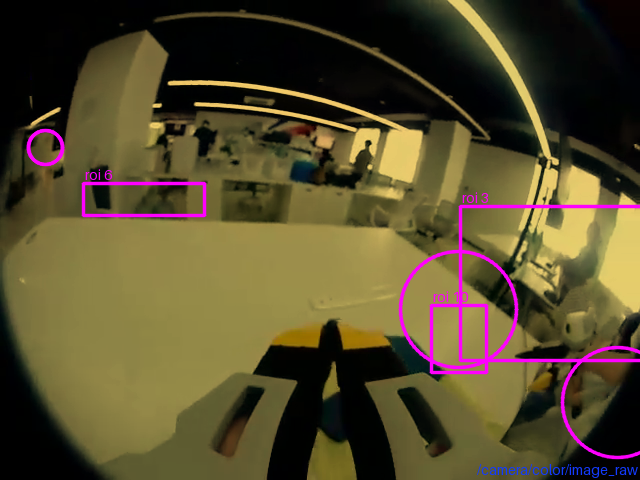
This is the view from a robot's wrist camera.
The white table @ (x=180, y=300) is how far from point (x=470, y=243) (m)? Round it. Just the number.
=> 5.6
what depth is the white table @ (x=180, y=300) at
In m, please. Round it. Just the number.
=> 0.4
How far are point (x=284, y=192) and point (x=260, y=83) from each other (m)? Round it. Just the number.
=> 3.6
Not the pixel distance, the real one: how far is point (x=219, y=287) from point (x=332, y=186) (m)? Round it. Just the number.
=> 2.2
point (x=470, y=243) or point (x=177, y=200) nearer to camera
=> point (x=177, y=200)
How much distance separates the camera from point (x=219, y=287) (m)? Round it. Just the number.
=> 0.5
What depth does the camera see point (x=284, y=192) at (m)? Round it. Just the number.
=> 2.6
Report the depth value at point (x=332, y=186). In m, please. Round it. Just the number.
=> 2.6
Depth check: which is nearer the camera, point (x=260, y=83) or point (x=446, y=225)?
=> point (x=446, y=225)
